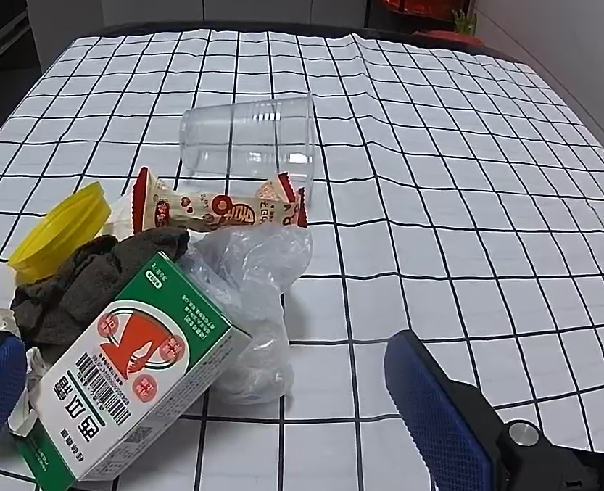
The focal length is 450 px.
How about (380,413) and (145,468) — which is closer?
(145,468)

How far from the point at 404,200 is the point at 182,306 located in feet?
0.71

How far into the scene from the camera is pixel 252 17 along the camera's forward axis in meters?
1.32

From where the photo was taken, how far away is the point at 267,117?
394mm

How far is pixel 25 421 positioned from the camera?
0.16 m

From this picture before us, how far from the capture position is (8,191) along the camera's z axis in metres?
0.30

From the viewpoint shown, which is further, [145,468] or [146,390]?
[145,468]

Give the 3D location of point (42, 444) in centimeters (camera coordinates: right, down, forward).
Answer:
(-11.2, 9.3, 16.3)

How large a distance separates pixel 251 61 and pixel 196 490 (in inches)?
17.67

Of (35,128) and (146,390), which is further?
(35,128)

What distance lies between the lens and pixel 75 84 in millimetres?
427

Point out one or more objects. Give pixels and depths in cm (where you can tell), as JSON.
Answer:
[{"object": "table", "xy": [457, 236], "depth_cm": 32.2}, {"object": "yellow lid", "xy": [59, 233]}, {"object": "snack wrapper", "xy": [218, 207], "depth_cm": 24.0}, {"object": "carton", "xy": [131, 381], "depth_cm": 16.5}, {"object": "clear cup", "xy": [251, 142]}, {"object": "clear bag", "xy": [254, 302]}]

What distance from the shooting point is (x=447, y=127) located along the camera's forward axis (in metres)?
0.43

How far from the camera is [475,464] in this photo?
0.234 feet

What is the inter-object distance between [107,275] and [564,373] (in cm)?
28.2

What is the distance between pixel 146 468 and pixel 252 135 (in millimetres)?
283

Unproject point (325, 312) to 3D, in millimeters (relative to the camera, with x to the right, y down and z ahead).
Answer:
(14, 39, 263)

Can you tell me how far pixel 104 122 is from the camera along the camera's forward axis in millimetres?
378
